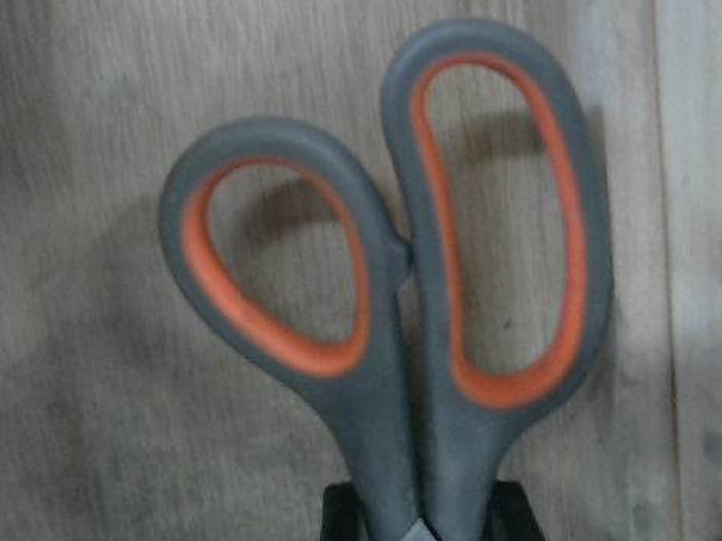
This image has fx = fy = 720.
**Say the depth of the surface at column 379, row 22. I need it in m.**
0.145m.

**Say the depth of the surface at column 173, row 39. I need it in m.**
0.144m.

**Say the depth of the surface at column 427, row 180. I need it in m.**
0.124m.

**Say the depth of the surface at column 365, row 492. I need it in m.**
0.137m.

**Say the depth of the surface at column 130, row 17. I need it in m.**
0.143m.

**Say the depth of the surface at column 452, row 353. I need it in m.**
0.129m.

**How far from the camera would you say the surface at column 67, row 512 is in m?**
0.161m.

